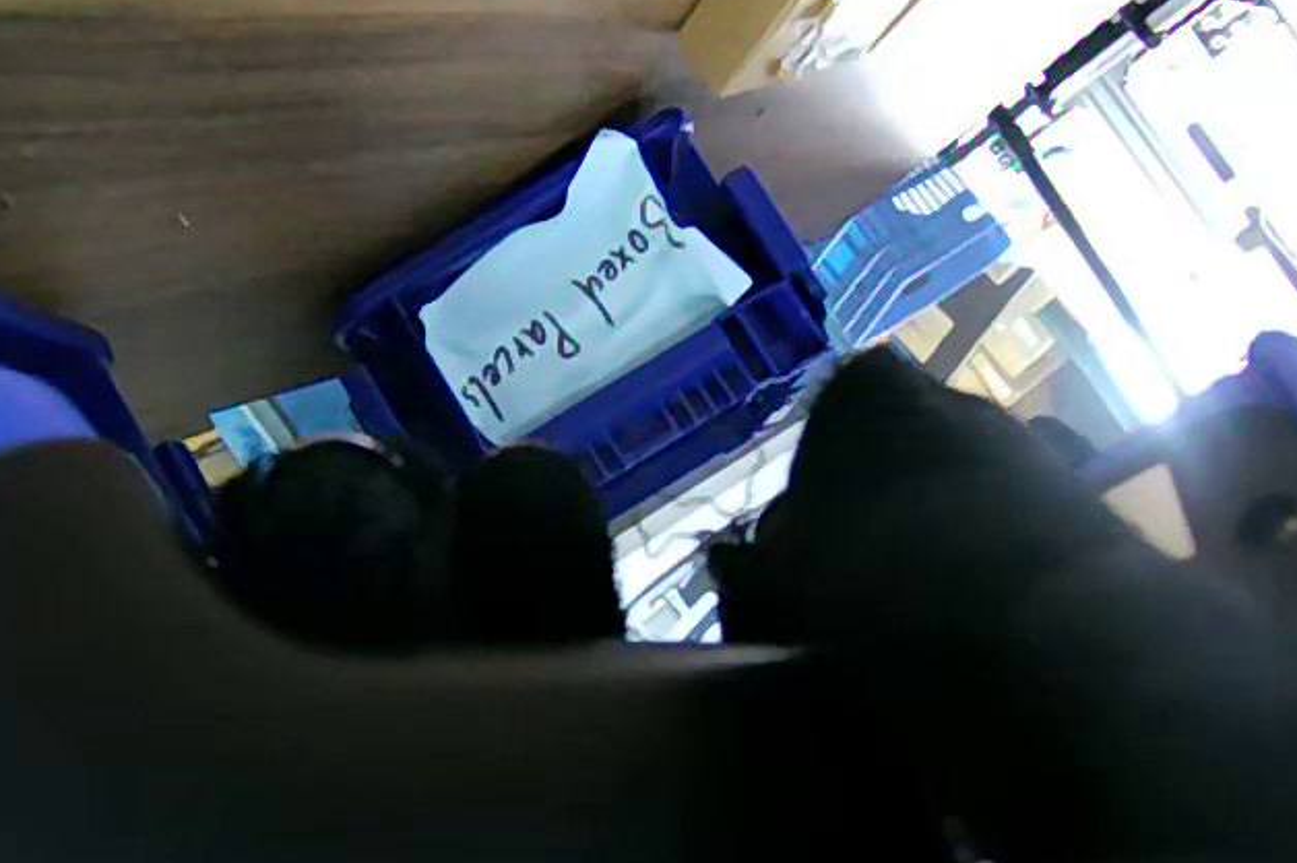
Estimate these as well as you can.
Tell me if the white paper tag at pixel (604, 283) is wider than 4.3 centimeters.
yes
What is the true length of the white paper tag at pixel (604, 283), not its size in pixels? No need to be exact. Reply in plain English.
Maybe 12 centimeters.
